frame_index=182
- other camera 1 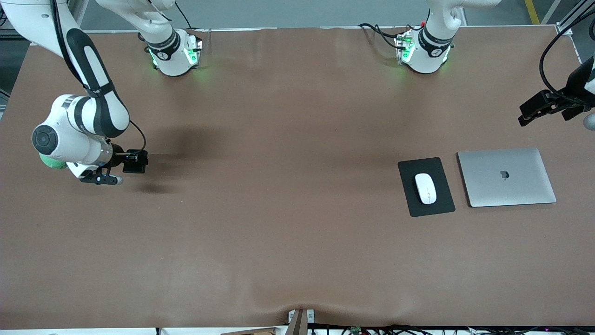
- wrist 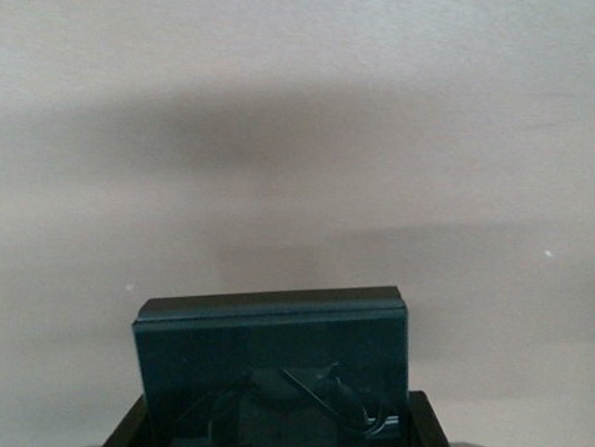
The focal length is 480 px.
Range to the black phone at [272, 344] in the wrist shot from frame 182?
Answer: Around 12.6 cm.
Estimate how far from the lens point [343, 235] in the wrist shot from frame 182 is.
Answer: Around 19.7 cm.
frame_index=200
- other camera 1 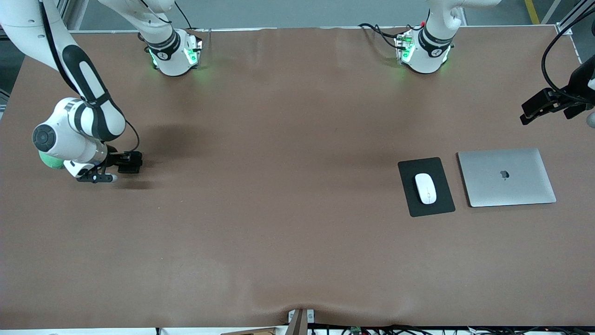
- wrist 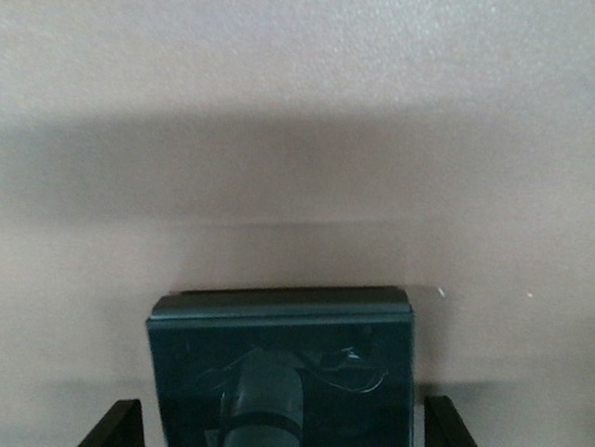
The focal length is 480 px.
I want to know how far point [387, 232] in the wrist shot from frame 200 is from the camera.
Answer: Around 13.1 cm.
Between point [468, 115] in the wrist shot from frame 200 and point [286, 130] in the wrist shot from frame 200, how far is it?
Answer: Around 4.7 cm.
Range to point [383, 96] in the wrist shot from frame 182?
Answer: Around 17.8 cm.
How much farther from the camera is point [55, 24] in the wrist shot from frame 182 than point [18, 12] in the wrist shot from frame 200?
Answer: 5.6 cm.
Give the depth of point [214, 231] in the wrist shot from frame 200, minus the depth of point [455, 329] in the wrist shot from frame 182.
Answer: -7.2 cm.
